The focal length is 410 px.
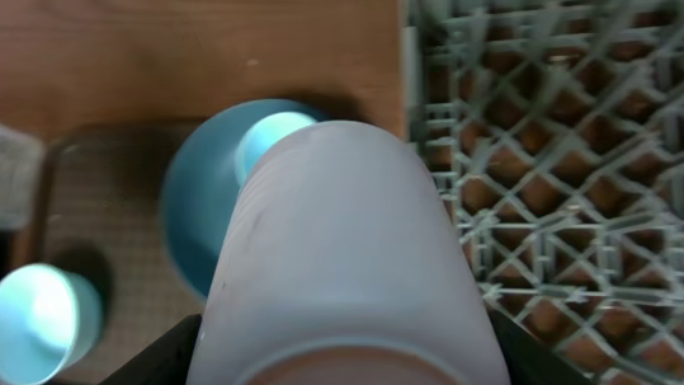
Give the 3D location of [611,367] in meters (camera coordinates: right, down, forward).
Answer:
(0.212, 0.138, 0.326)

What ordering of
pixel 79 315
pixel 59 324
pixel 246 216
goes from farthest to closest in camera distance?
pixel 59 324, pixel 79 315, pixel 246 216

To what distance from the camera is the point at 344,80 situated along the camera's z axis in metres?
0.435

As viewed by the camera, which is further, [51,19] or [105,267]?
[51,19]

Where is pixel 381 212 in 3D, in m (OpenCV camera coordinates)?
(0.008, 0.004, 0.087)

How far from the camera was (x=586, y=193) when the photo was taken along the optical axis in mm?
356

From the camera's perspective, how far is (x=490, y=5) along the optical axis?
38.8 cm

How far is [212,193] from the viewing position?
430 mm

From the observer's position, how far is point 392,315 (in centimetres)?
6.7

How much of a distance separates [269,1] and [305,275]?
46.9 centimetres

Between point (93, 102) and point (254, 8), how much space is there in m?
0.232

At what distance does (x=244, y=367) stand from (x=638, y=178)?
38.7cm

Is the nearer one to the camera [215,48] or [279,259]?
[279,259]

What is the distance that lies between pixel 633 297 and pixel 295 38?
0.402m

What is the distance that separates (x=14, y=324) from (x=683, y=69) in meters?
0.698

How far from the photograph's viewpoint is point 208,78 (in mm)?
471

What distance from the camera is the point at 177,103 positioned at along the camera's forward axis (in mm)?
474

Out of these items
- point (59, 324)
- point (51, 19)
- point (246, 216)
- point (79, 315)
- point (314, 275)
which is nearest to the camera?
point (314, 275)

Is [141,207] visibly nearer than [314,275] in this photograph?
No

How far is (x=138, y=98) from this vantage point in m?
0.487

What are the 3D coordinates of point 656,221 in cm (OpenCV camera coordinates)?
(25.3, 2.4, 33.5)

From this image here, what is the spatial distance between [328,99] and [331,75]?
2.7 centimetres

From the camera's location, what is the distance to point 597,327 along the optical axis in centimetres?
33.4
